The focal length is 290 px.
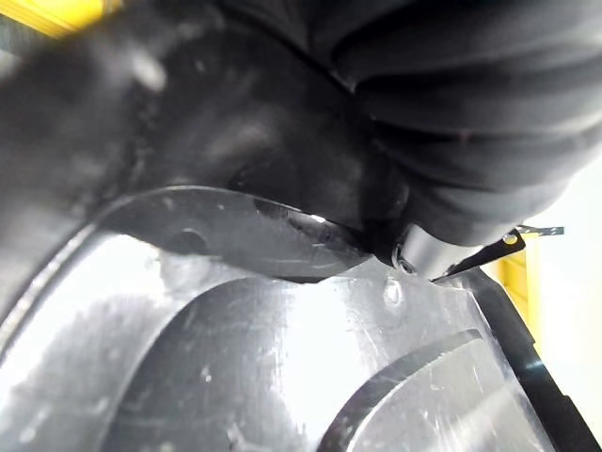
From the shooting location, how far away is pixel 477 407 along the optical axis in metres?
0.16

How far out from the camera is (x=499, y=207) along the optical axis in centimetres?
9.1

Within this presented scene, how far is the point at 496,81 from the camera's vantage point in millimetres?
63

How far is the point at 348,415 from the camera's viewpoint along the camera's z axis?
105 mm

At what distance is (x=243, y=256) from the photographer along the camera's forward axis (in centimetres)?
10.4

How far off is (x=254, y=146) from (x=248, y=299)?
0.180 feet

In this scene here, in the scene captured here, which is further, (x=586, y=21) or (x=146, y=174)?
(x=146, y=174)

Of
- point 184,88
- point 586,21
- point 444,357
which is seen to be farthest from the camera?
point 444,357

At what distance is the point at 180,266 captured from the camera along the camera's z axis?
0.09 meters

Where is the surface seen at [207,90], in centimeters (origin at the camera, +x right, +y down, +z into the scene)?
(-3.1, -4.7, 9.2)

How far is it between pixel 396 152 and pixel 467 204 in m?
0.03

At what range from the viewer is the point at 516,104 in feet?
0.21

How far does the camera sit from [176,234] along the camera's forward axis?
0.09 m

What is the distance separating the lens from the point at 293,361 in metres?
0.10

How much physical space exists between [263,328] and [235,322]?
0.01 m

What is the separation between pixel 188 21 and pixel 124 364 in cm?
9.3

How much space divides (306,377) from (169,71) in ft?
0.34

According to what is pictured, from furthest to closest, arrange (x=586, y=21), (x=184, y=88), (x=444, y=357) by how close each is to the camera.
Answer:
(x=444, y=357), (x=184, y=88), (x=586, y=21)

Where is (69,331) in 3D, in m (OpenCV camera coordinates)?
(-0.055, 0.020, 0.068)

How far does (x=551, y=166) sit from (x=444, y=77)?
35 millimetres

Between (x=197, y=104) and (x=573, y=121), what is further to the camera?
(x=197, y=104)

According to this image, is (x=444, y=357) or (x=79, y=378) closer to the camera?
(x=79, y=378)

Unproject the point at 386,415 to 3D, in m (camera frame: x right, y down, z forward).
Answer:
(0.029, 0.064, 0.110)
